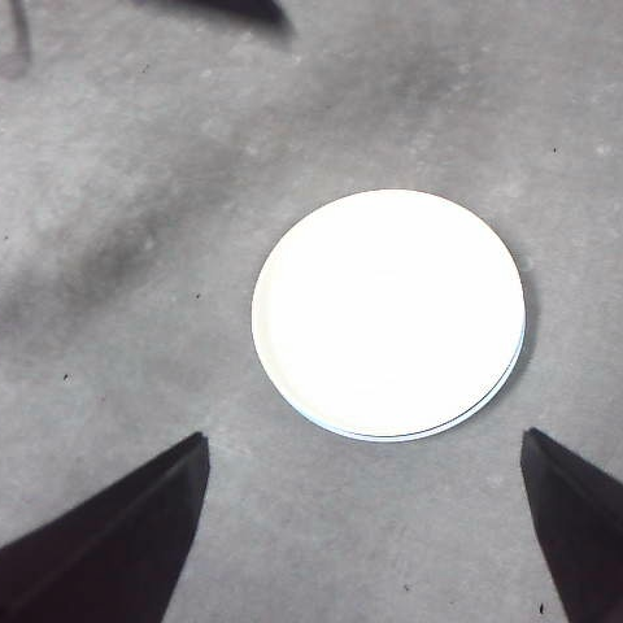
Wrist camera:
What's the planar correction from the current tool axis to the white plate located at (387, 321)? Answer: 0.7 in right, then 4.0 in down
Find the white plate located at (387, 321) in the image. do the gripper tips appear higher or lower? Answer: lower
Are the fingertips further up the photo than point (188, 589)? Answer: yes
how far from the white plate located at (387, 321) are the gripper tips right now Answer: 13.2 in
